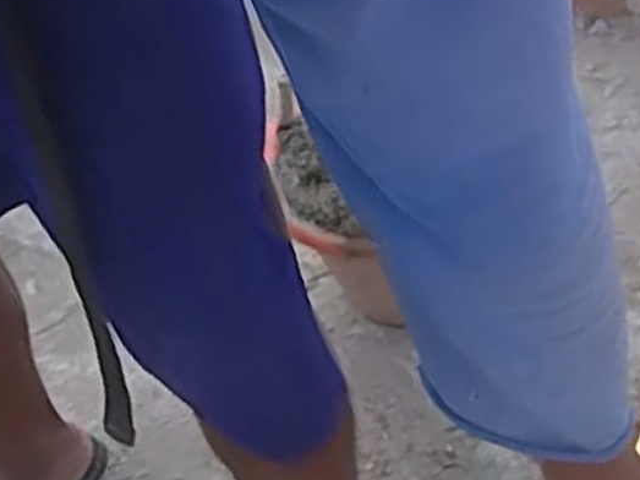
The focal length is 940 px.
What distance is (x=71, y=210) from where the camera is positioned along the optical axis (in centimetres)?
47.0

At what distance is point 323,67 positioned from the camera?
10.22 inches

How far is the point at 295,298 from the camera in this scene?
54.6cm

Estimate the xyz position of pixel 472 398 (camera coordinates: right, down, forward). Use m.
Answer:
(0.073, 0.076, 0.439)

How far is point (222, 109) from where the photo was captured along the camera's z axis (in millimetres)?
487

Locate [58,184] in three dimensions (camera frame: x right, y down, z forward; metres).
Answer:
(-0.117, -0.024, 0.466)

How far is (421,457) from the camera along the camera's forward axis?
94.1 centimetres

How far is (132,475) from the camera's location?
101.0cm

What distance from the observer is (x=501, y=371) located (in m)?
0.40

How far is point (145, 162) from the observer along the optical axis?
1.552 feet

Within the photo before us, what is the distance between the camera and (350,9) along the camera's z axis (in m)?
0.23

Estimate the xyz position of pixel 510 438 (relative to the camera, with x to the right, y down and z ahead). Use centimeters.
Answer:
(9.4, 9.8, 44.7)
